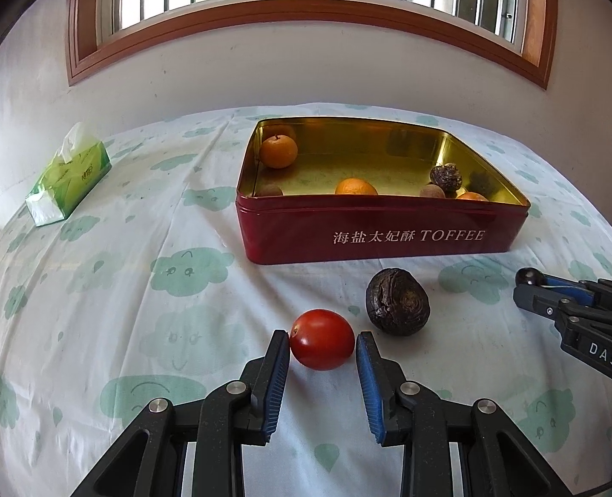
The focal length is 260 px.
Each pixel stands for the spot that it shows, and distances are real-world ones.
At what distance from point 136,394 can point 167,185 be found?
0.751ft

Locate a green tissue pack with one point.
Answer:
(69, 178)

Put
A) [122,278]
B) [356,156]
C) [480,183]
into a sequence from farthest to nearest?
[356,156]
[480,183]
[122,278]

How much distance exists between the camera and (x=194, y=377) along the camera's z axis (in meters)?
0.12

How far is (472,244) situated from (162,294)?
23.2 centimetres

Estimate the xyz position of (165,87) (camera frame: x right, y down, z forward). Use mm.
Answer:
(-386, -444, 539)

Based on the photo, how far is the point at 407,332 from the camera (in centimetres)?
12.4

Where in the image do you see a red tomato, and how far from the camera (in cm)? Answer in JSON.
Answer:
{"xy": [322, 338], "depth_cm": 10.2}

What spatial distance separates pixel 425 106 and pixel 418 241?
0.64 meters

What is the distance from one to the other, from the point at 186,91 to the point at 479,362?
781mm

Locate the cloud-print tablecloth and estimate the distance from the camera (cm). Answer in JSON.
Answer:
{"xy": [107, 280], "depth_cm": 16.3}

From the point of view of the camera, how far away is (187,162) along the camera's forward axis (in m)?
0.31

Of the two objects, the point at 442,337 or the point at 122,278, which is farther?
the point at 122,278

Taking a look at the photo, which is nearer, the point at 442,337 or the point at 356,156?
the point at 442,337

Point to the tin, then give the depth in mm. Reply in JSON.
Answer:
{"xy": [380, 237], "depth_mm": 166}

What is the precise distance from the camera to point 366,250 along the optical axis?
174 millimetres

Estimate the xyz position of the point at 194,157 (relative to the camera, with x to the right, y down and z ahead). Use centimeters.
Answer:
(-15.0, -12.3, 31.5)

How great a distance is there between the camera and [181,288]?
0.16 meters

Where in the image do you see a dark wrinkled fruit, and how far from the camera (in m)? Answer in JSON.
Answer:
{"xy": [397, 302], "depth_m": 0.123}

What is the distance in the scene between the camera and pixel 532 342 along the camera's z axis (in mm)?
122

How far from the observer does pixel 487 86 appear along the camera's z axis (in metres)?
0.53

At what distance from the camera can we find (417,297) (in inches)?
5.06
